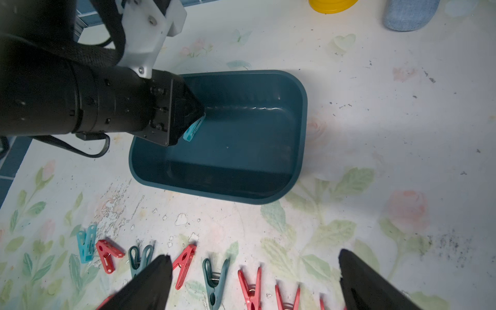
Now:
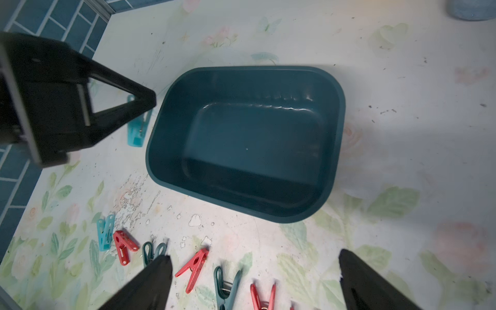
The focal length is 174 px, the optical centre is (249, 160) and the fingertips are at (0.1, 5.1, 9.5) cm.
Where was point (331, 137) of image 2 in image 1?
[298, 129]
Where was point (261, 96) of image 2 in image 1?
[238, 99]
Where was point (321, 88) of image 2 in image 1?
[287, 88]
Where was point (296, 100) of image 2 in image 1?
[269, 100]
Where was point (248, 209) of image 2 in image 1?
[232, 201]
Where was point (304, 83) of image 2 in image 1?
[273, 85]
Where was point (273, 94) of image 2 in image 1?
[247, 96]
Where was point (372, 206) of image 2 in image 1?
[338, 186]
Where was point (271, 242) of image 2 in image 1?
[255, 229]
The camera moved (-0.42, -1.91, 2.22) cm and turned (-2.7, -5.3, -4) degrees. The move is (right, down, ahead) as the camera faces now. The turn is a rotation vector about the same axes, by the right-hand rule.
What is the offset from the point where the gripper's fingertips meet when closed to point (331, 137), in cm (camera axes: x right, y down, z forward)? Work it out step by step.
Match in image 1: (298, 129)
Lens distortion: small, but non-square pixels can throw off triangulation
Depth by eye: about 21.5 cm
Right of the camera: about 10.0 cm
Down from the camera: about -2.7 cm
Offset = (right, down, depth) - fingertips = (10.0, -2.7, 21.5) - (0.1, 5.1, 9.5) = (9.9, -7.8, 12.0) cm
Is that point where the fingertips would close? no
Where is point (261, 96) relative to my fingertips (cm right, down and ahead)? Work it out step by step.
Match in image 1: (238, 99)
Lens distortion: small
Without the rotation = (238, 99) rotated by (2.7, 5.3, 4) degrees = (259, 90)
Shift in y = 90 - 96 = -6 px, too small to triangulate
Depth by eye: about 27.0 cm
Right of the camera: about 1.8 cm
Down from the camera: about -9.2 cm
Offset = (right, down, depth) - fingertips = (1.8, -9.2, 27.0) - (0.1, 5.1, 9.5) = (1.7, -14.3, 17.5) cm
Is that point where the fingertips would close? no
